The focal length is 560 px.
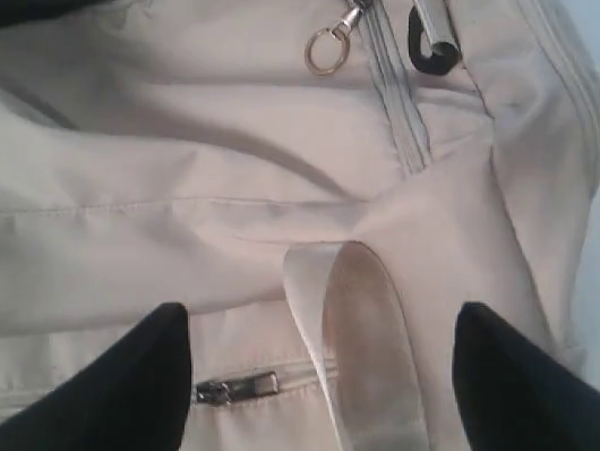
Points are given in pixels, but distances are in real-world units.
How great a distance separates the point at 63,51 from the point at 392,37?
0.702ft

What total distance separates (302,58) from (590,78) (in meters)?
0.173

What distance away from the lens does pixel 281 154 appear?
0.316 meters

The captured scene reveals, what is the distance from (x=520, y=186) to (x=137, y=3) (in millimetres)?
283

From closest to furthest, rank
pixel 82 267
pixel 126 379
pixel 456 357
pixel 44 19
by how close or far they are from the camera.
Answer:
pixel 126 379
pixel 456 357
pixel 82 267
pixel 44 19

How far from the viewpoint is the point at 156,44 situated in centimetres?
37.5

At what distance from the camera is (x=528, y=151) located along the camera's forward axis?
275mm

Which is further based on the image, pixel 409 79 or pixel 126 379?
pixel 409 79

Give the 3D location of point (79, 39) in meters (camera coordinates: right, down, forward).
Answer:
(-0.147, -0.124, 0.372)

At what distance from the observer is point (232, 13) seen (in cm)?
37.8

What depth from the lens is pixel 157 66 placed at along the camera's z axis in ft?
1.219

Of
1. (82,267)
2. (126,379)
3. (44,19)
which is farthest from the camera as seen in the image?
(44,19)

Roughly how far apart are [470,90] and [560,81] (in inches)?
2.04

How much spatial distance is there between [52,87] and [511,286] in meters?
0.289

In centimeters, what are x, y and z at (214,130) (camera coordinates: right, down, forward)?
(-5.1, -5.7, 33.2)

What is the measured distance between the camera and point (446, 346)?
0.268 m

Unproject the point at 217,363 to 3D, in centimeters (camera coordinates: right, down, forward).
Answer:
(-3.9, 6.5, 27.0)

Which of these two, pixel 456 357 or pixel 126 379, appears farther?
pixel 456 357

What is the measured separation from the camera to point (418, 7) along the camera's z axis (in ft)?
1.105

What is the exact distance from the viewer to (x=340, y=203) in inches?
11.53

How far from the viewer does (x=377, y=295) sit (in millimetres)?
284

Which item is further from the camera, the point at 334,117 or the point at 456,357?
the point at 334,117

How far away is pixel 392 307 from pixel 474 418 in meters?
0.176
